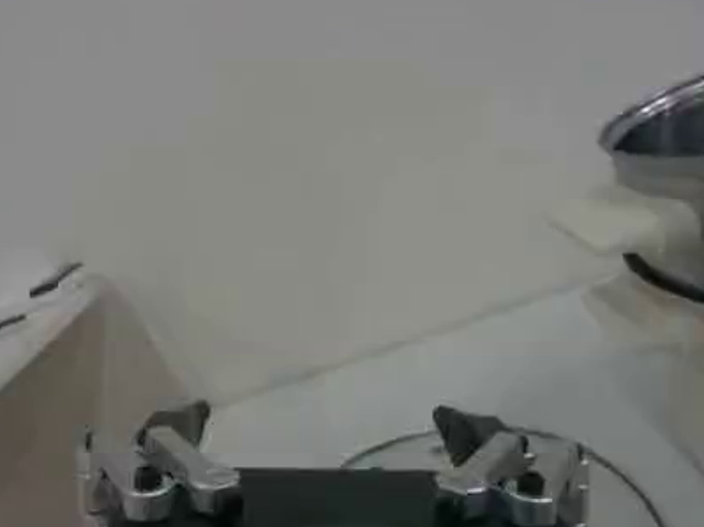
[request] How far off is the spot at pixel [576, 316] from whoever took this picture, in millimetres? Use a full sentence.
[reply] Measured from the camera, the spot at pixel [576, 316] is 628 millimetres away.
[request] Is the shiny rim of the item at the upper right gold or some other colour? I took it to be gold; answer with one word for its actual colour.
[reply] Silver
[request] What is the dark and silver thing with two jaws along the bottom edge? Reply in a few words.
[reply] A robot gripper
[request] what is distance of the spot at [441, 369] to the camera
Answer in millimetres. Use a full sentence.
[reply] The photo places the spot at [441, 369] at a depth of 624 millimetres.
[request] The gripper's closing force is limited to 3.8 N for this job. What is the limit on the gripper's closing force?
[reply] The closing force is limited to 3.8 N.
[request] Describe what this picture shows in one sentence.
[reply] An open two-fingered gripper is over a pale surface, with a shiny-rimmed, pale appliance-like item at the right and part of a white and brown object at the left.
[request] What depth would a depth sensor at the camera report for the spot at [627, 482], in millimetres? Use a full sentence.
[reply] The spot at [627, 482] has a depth from the camera of 405 millimetres.
